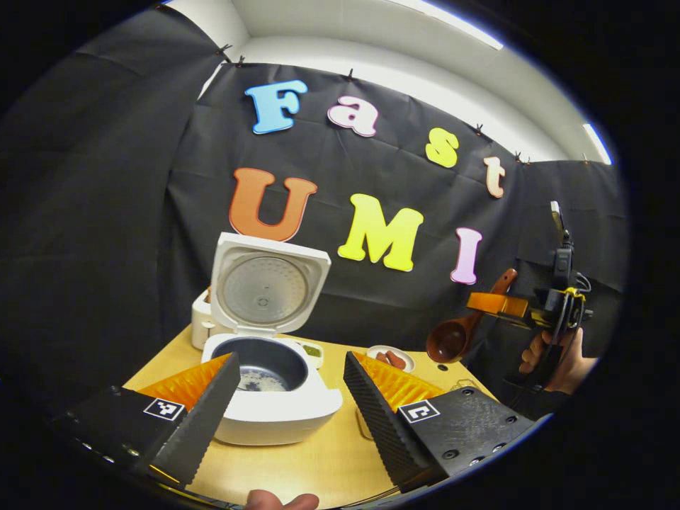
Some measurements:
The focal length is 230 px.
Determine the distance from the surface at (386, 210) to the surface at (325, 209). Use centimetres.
About 25.0 centimetres.
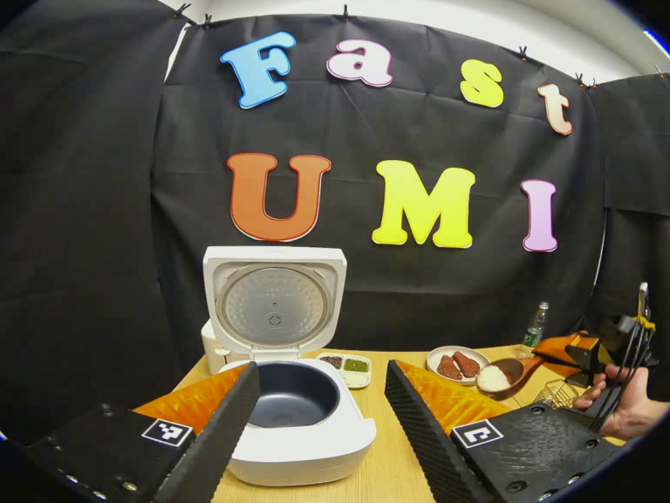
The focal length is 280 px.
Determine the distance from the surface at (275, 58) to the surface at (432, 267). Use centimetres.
About 95.2 centimetres.
